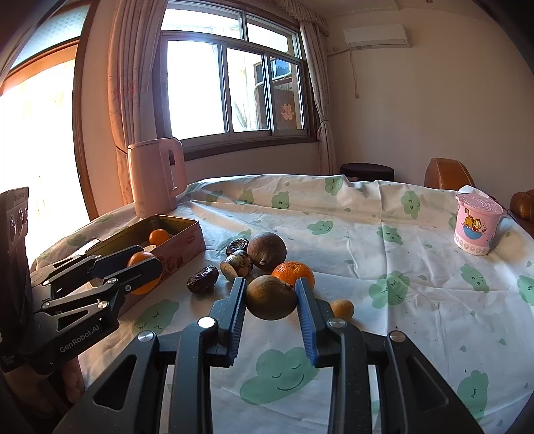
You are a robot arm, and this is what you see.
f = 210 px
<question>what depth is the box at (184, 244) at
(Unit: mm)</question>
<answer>285 mm</answer>
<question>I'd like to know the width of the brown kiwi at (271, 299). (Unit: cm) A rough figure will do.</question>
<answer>3 cm</answer>
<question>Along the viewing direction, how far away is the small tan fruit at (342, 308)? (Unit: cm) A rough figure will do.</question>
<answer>16 cm</answer>
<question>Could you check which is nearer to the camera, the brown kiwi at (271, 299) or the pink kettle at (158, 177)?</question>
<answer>the brown kiwi</answer>
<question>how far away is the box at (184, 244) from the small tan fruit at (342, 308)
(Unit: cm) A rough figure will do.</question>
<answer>23 cm</answer>
